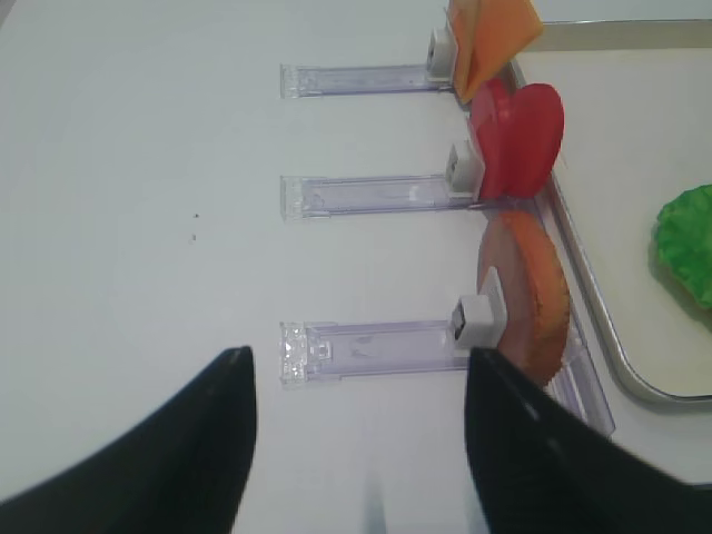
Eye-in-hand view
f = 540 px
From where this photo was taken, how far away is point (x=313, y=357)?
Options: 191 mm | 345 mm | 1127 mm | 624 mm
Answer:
345 mm
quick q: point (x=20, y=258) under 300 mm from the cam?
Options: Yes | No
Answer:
No
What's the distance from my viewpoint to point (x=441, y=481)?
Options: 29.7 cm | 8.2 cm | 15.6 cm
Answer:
29.7 cm
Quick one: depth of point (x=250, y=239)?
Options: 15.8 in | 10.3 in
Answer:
15.8 in
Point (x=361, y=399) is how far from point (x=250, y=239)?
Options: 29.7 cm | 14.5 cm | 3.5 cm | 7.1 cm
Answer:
14.5 cm
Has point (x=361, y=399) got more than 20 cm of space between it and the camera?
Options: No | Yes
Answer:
Yes
